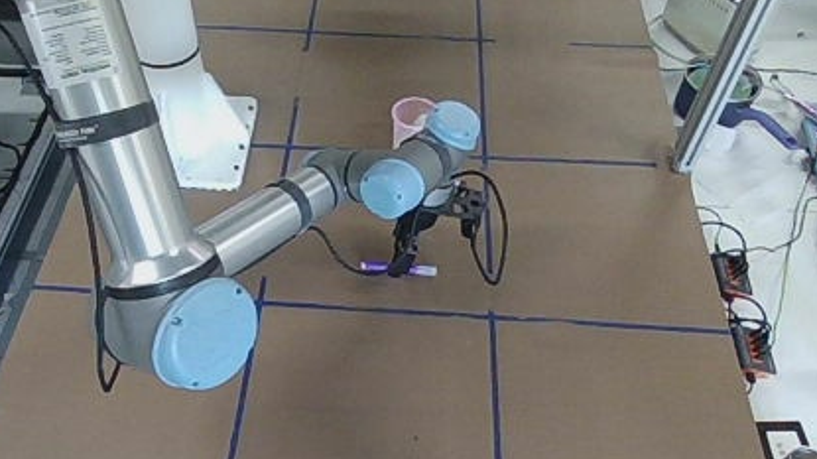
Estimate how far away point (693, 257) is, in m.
1.31
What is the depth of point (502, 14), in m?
1.77
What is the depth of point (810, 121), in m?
1.65
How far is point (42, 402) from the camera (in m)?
1.14
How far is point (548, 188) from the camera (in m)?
1.42
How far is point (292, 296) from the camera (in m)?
1.26
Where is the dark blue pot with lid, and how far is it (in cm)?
(739, 109), 163.1 cm
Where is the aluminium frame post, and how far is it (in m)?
(758, 14), 1.154 m
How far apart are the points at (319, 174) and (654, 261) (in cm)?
66.1
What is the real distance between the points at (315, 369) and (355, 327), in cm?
10.4
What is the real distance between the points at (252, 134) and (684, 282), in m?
0.88
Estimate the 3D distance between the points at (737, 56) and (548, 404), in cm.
66.7
